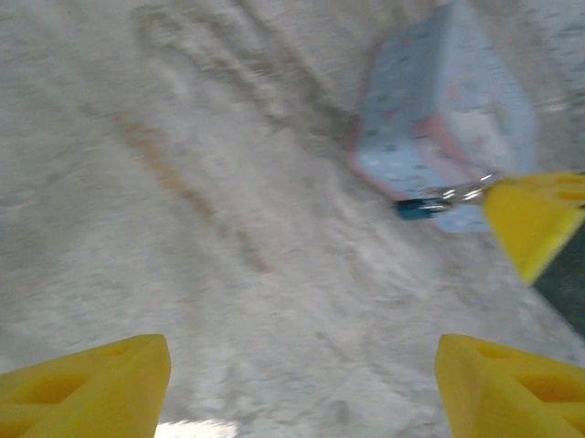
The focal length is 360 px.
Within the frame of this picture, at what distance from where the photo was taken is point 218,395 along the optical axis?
203mm

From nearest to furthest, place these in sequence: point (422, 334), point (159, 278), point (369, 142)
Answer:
point (159, 278) < point (369, 142) < point (422, 334)

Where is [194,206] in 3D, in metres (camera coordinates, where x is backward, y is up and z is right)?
(-0.199, 0.007, -0.057)

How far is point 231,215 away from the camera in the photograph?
0.214 m

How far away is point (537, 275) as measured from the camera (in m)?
0.132

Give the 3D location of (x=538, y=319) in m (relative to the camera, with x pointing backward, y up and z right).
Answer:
(-0.554, -0.157, 0.378)

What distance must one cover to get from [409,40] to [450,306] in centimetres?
26.2

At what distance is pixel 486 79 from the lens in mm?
280

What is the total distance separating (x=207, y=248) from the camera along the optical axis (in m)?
0.203

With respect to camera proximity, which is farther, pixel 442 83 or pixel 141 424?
pixel 442 83

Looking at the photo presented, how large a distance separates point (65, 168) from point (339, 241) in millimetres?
181

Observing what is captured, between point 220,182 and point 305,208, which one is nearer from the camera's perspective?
point 220,182

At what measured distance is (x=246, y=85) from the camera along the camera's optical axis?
225 mm

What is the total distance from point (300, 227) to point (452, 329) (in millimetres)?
237

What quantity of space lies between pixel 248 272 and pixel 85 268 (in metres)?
0.088

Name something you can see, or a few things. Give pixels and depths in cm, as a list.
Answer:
- padlock (419, 208): 30.4 cm
- light blue tin (448, 119): 23.7 cm

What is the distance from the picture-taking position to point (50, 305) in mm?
154

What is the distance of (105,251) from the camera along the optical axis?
0.555 feet
